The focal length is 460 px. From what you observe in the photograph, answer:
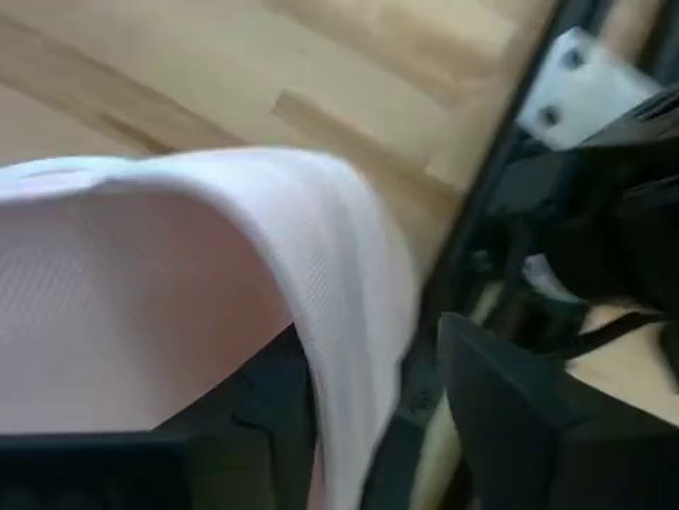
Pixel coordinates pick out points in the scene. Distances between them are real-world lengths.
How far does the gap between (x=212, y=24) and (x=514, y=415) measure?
0.19 m

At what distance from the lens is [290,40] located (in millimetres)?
199

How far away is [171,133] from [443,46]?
0.424 ft

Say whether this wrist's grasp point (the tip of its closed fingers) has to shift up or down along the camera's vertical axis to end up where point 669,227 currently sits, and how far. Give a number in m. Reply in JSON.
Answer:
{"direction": "up", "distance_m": 0.024}

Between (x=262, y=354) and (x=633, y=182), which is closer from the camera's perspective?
(x=262, y=354)

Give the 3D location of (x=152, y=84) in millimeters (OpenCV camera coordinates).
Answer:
(-77, -70, 189)

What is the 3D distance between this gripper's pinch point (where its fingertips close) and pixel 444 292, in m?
0.10

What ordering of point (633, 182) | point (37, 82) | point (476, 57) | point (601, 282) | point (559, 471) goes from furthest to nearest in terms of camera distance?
point (476, 57), point (37, 82), point (601, 282), point (633, 182), point (559, 471)

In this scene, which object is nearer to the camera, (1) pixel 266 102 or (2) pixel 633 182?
(2) pixel 633 182

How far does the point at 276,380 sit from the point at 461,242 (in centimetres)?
13.7

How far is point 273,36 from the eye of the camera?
19.8cm

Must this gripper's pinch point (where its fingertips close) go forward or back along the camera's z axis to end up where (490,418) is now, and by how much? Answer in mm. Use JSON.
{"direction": "back", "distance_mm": 30}

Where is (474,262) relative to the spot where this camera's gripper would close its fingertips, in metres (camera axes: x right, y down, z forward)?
(0.043, -0.016, 0.081)

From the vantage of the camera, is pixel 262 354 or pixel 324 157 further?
pixel 324 157

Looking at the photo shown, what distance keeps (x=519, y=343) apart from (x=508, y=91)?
0.397 feet

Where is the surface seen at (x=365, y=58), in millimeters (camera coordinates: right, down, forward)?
(12, -88, 206)

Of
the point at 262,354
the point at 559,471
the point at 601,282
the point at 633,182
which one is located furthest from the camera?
the point at 601,282

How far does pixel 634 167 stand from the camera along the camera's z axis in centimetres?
10.8

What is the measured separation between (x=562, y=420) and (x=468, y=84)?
19.0 cm

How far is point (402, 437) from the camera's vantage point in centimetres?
19.7

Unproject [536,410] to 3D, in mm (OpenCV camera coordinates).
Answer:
(28, 22, 64)

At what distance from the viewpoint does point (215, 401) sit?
0.06 metres

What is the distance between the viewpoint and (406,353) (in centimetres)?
20.4

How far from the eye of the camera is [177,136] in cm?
19.2

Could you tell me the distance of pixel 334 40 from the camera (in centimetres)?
20.3

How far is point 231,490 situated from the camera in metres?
0.04
